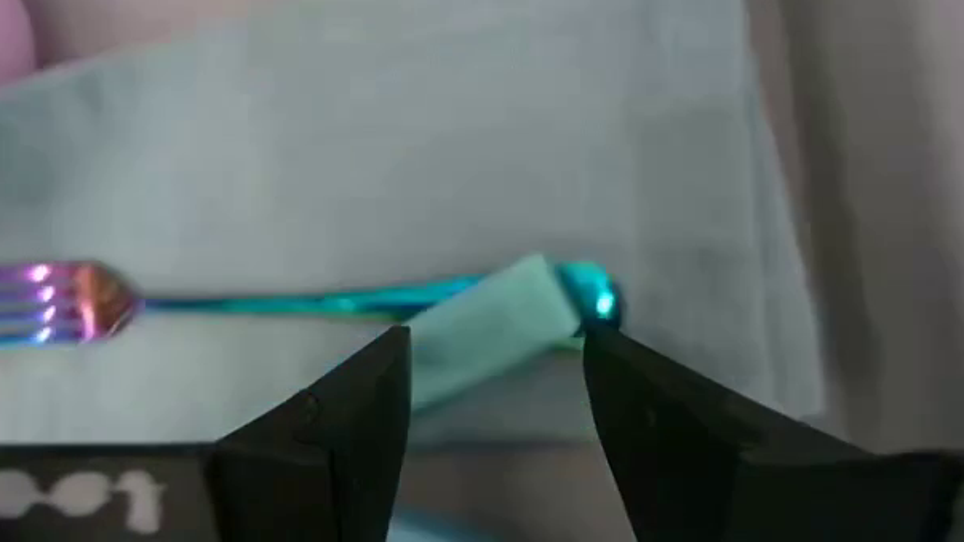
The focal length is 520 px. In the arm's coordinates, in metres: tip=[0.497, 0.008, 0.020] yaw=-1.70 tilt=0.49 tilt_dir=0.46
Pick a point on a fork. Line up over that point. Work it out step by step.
Fork: pixel (37, 301)
Where the gripper would land: (506, 348)
Offset right in the picture ~ -0.148 m
Offset up in the picture ~ 0.009 m
Picture right, in the arm's axes = (cos(yaw), sin(yaw)) = (cos(-1.70), sin(-1.70)) = (-0.129, -0.992)
Picture up, in the arm's axes = (-sin(yaw), cos(yaw)) = (0.992, -0.129)
Move = offset right * picture right + offset up * picture up = -0.148 * (-0.129, -0.992) + 0.009 * (0.992, -0.129) = (0.028, 0.146) m
Goal = tip + move = (0.497, 0.008) + (0.028, 0.146) = (0.525, 0.154) m
Distance to move = sqrt(0.028**2 + 0.146**2) = 0.149 m
Lined up already (within 0.02 m)? 0.149 >= 0.02, so no
